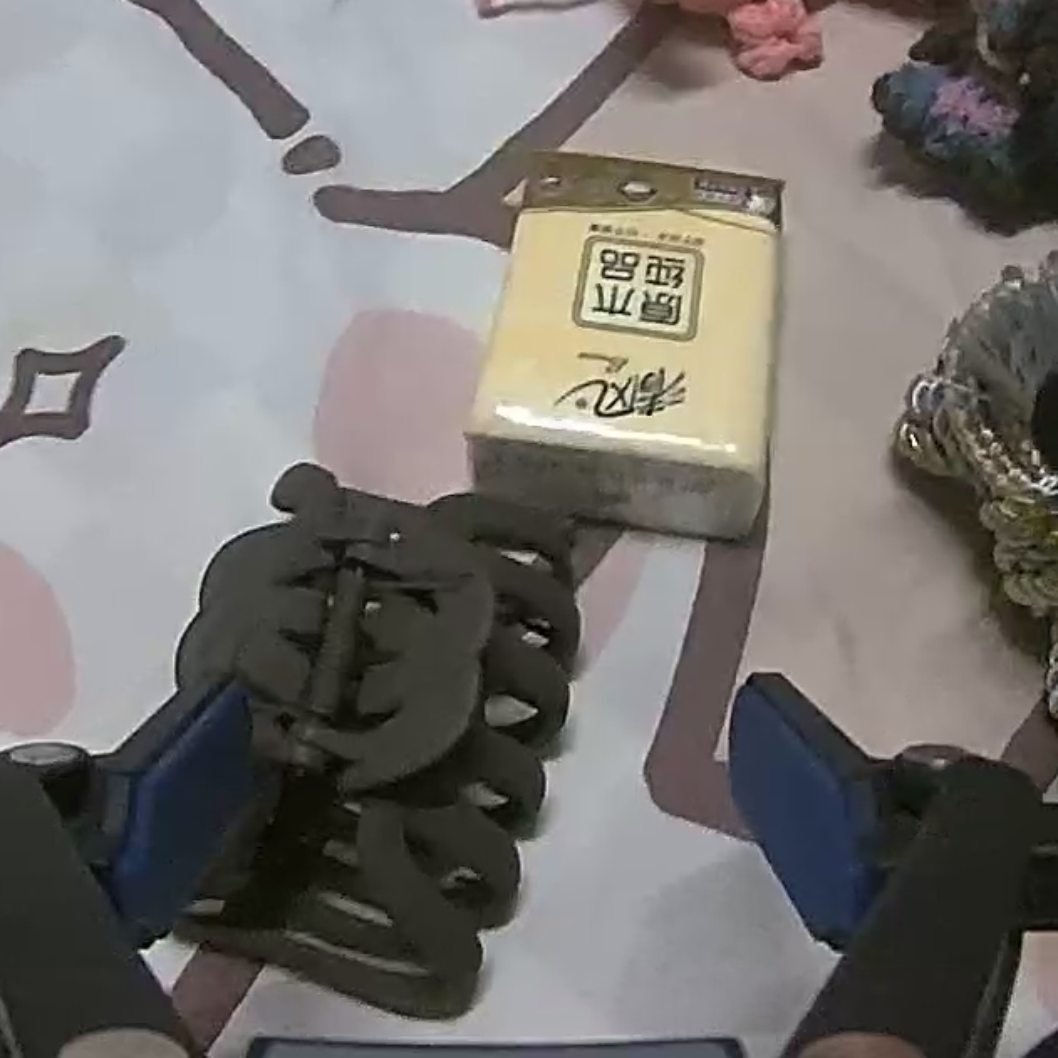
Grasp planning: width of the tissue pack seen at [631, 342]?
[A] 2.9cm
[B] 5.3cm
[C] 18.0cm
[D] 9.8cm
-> B
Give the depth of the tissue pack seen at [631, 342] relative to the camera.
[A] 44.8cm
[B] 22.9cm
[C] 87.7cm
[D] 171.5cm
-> B
